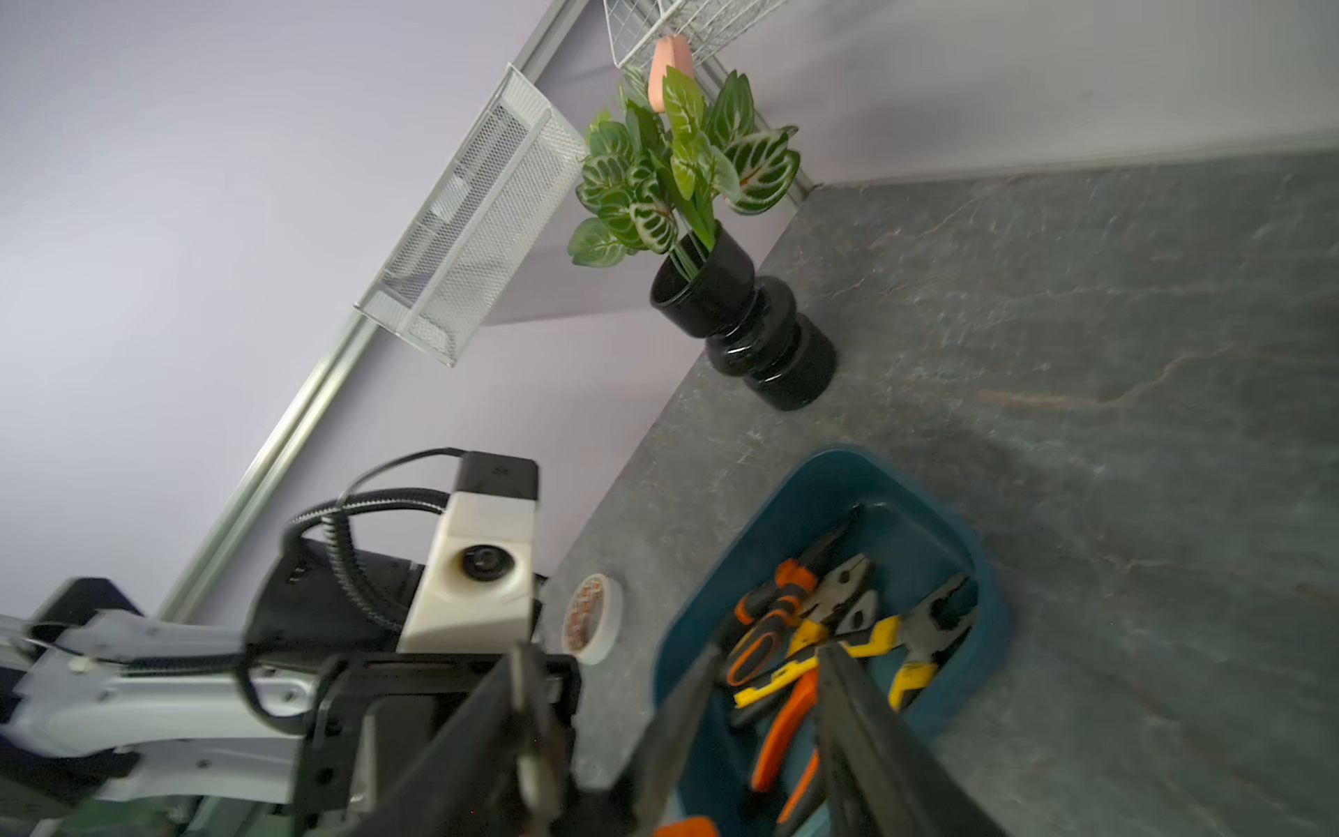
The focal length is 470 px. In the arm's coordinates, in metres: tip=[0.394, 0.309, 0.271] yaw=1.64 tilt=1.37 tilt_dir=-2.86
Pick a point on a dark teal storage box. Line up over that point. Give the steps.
Dark teal storage box: pixel (918, 545)
Going straight down, the gripper lands at: (1080, 826)
Offset right in the image ≈ -0.018 m
Offset up in the image ≈ 0.142 m
Image right, in the arm's axes = (cos(yaw), sin(yaw)) = (cos(1.64), sin(1.64)) = (-0.069, 0.998)
Image up, in the arm's axes = (-sin(yaw), cos(yaw)) = (-0.998, -0.069)
Move = offset right × image right + offset up × image up = -0.018 × (-0.069, 0.998) + 0.142 × (-0.998, -0.069) = (-0.140, -0.028) m
New position = tip + move = (0.394, 0.309) + (-0.140, -0.028) = (0.254, 0.281) m
Length of the move = √((-0.140)² + (-0.028)²) = 0.143 m
Lined up already (within 0.02 m)? 0.143 ≥ 0.02, so no
